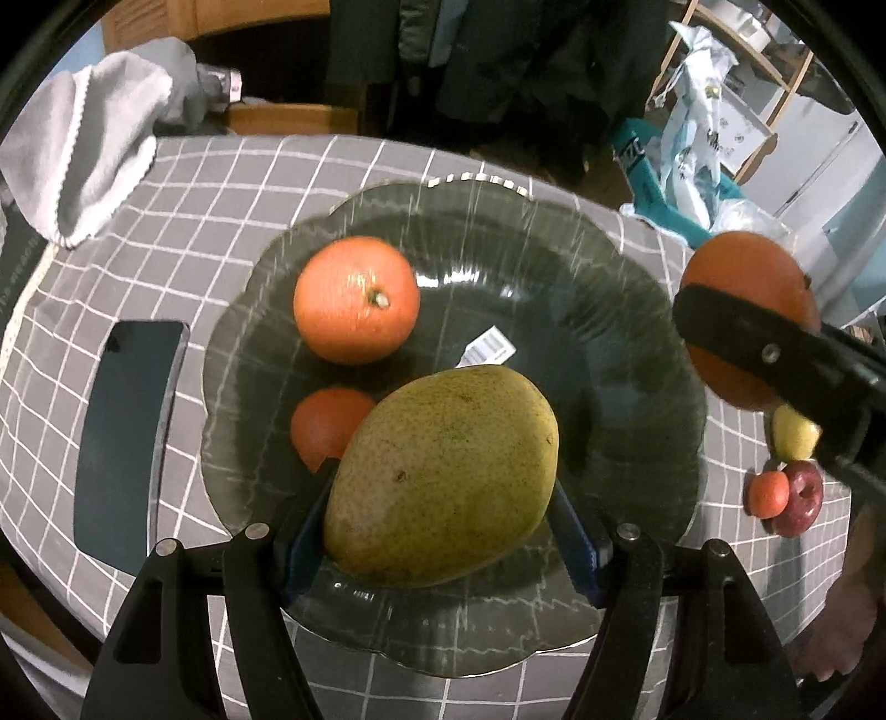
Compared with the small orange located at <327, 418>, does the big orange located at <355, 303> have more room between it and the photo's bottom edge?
Yes
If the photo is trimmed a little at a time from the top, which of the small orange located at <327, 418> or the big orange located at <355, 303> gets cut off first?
The big orange
